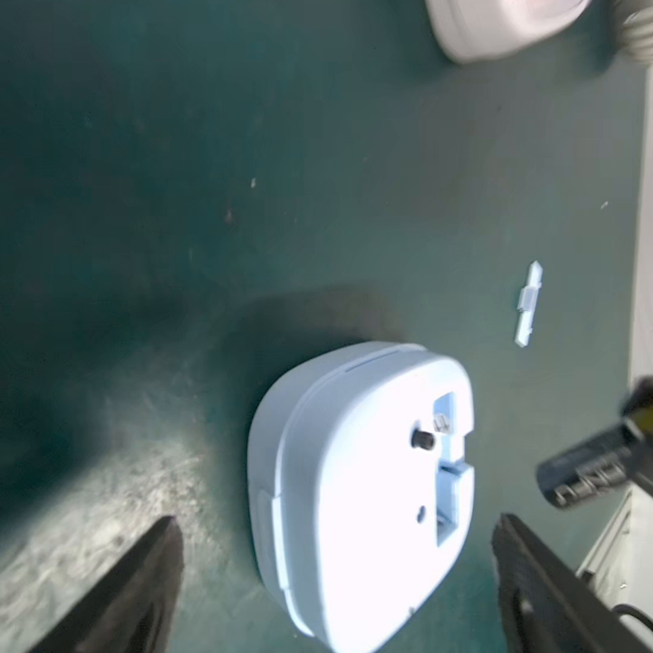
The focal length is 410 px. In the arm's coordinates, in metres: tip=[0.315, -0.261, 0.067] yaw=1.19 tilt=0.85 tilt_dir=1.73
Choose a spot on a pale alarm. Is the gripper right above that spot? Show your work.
Pale alarm: at (353, 504)
Going straight down, the gripper lands at: (225, 471)
Gap right in the image ≈ 0.023 m
Gap up in the image ≈ -0.006 m
Image right, in the arm's axes = (cos(yaw), sin(yaw)) = (cos(1.19), sin(1.19)) = (0.372, 0.928)
Image up, in the arm's axes = (-sin(yaw), cos(yaw)) = (-0.928, 0.372)
Move = gap right · image right + gap up · image up = 0.023 · (0.372, 0.928) + (-0.006) · (-0.928, 0.372) = (0.014, 0.019) m
Goal = tip + move = (0.315, -0.261) + (0.014, 0.019) = (0.329, -0.242) m
Distance to move = √(0.014² + 0.019²) = 0.024 m
Lined up (within 0.02 m)? 0.024 ≥ 0.02, so no
